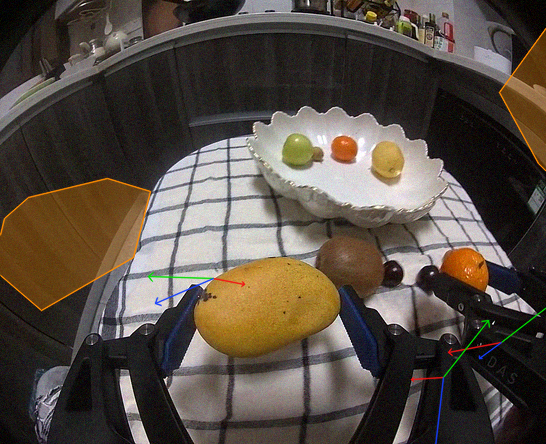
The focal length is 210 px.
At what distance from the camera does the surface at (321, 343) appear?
15.2 cm
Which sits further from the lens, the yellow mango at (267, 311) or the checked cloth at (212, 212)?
the checked cloth
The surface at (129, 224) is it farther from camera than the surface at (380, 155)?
yep
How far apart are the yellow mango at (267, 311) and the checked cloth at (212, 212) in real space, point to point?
19.8 cm
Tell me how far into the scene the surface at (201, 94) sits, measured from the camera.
62.2 cm
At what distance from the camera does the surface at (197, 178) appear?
31.6 cm
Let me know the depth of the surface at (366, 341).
7.0 cm
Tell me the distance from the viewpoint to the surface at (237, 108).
68.0 cm
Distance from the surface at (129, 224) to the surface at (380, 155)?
107.3 cm
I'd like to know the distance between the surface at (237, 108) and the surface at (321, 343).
77.9 cm
